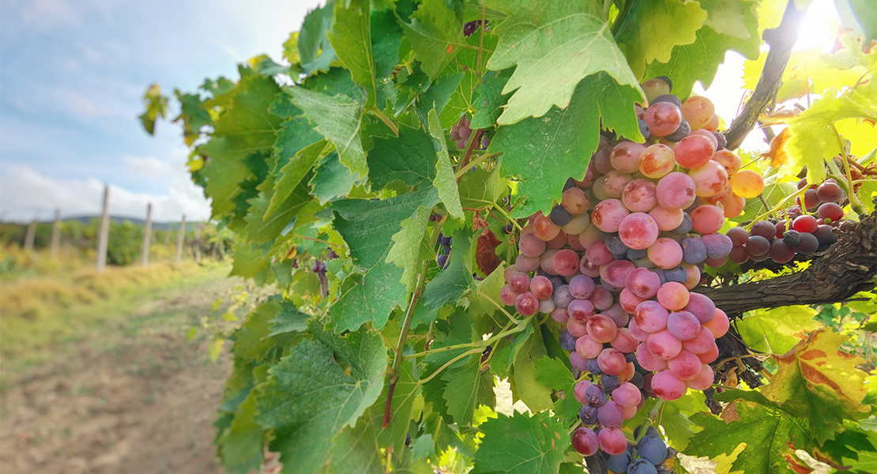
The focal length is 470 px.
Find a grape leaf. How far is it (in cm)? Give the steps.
Pixel: (564, 141)
Endpoints: (513, 214), (634, 88)
Size in pixels = √((634 - 513)² + (214 - 88)²) = 175 px
True size ≈ 11.0 cm
Distance = focal length · true size / size in pixels = 470 · 11.0 / 175 = 29.5 cm
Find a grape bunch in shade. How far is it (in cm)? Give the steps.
Pixel: (634, 265)
Endpoints: (587, 455), (668, 81)
Size in pixels = √((668 - 587)² + (455 - 81)²) = 383 px
True size ≈ 27.3 cm
Distance = focal length · true size / size in pixels = 470 · 27.3 / 383 = 33.5 cm
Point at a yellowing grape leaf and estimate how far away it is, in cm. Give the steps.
Pixel: (820, 384)
Endpoints: (799, 344), (841, 428)
Size in pixels = √((841 - 799)² + (428 - 344)²) = 94 px
True size ≈ 7.9 cm
Distance = focal length · true size / size in pixels = 470 · 7.9 / 94 = 39.5 cm
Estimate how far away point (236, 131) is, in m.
0.30
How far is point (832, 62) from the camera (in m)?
0.48
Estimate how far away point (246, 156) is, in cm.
31.5
